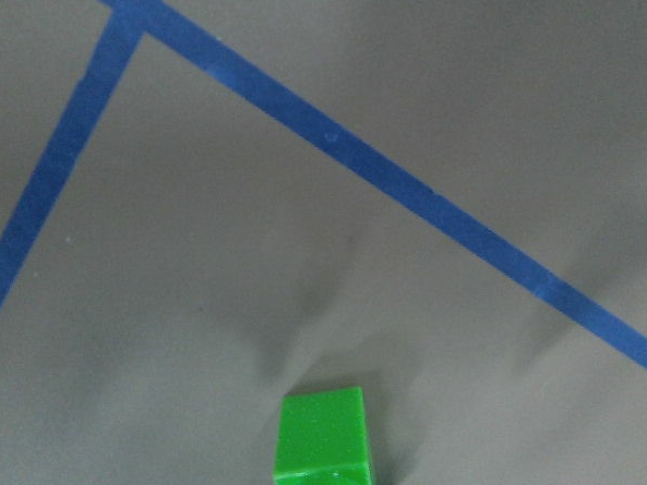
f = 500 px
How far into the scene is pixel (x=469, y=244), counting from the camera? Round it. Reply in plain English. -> Maybe 17 cm.
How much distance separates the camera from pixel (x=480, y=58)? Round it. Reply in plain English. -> Somewhere near 15 cm.
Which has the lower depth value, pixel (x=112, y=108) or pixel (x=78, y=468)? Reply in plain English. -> I'd say pixel (x=112, y=108).
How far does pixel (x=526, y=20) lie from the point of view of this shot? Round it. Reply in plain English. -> Estimated at 14 cm.
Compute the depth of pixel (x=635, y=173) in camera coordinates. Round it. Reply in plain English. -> Looks like 16 cm.
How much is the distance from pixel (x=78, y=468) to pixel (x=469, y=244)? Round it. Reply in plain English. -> They're about 18 cm apart.
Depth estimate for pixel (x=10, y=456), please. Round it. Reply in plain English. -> Maybe 21 cm.
